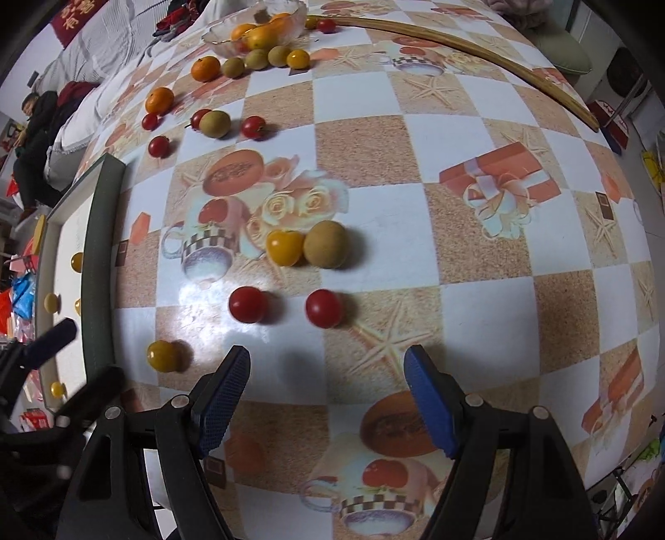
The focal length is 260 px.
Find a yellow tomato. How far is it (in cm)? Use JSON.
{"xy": [285, 248], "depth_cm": 13.1}
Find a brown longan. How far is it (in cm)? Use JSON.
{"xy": [325, 243], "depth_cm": 12.4}
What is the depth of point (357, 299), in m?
0.14
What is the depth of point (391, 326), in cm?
13.2
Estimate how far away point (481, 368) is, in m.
0.12
